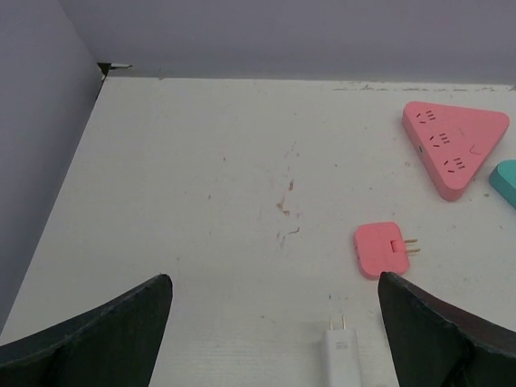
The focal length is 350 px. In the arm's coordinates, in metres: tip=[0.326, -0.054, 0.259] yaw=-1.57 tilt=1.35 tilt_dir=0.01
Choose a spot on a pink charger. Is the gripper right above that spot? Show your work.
Pink charger: at (381, 248)
Where the gripper would land: (290, 360)
Offset right in the picture ~ 0.104 m
Offset up in the picture ~ 0.117 m
Picture right, in the arm's axes = (cos(yaw), sin(yaw)) = (cos(-1.57), sin(-1.57)) = (0.001, -1.000)
Picture up, in the arm's axes = (-sin(yaw), cos(yaw)) = (1.000, 0.001)
Move = offset right * picture right + offset up * picture up = 0.104 * (0.001, -1.000) + 0.117 * (1.000, 0.001) = (0.117, -0.104) m
Goal = tip + move = (0.326, -0.054) + (0.117, -0.104) = (0.443, -0.158) m
Distance to move = sqrt(0.117**2 + (-0.104)**2) = 0.157 m
Lined up (within 0.02 m)? 0.157 >= 0.02, so no
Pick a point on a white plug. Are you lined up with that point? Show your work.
White plug: at (340, 342)
Where the gripper would land: (290, 360)
Offset right in the picture ~ 0.047 m
Offset up in the picture ~ 0.009 m
Picture right, in the arm's axes = (cos(yaw), sin(yaw)) = (cos(-1.57), sin(-1.57)) = (0.001, -1.000)
Picture up, in the arm's axes = (-sin(yaw), cos(yaw)) = (1.000, 0.001)
Move = offset right * picture right + offset up * picture up = 0.047 * (0.001, -1.000) + 0.009 * (1.000, 0.001) = (0.009, -0.047) m
Goal = tip + move = (0.326, -0.054) + (0.009, -0.047) = (0.335, -0.101) m
Distance to move = sqrt(0.009**2 + (-0.047)**2) = 0.048 m
Lined up (within 0.02 m)? 0.048 >= 0.02, so no
